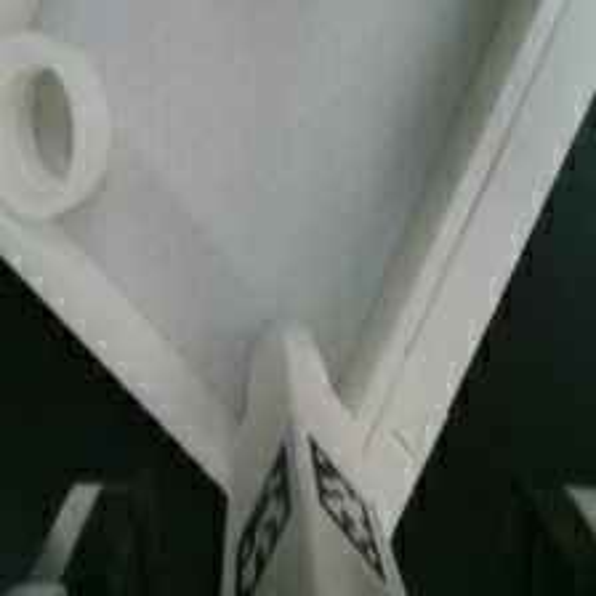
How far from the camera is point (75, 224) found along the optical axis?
0.16 m

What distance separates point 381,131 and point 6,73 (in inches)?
5.37

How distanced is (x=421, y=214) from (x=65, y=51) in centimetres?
13.5

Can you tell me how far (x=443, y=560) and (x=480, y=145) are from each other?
4.50 inches

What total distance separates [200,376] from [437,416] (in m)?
0.10

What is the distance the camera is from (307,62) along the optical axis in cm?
16.5

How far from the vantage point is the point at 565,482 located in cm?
20.4

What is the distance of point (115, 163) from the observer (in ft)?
0.53

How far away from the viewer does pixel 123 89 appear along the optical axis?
0.16 m

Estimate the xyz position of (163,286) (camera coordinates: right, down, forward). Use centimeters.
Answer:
(-5.6, -0.2, 17.1)

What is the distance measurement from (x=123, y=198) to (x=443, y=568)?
17.1 cm

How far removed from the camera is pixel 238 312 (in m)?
0.18

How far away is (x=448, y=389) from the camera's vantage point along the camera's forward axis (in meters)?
0.16

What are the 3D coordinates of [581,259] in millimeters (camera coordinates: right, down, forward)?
(125, -9, 189)

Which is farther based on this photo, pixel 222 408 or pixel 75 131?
pixel 222 408

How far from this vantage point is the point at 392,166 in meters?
0.17

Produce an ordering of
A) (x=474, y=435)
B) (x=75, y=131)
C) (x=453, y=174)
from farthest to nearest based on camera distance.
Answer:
(x=474, y=435), (x=453, y=174), (x=75, y=131)

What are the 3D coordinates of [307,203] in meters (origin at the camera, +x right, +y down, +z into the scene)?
(0.002, -0.021, 0.172)

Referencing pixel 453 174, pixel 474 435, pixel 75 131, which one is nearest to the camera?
pixel 75 131

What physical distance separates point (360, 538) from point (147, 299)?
116 millimetres

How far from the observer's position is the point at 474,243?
15.4 cm

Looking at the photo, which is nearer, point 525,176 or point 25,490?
point 525,176
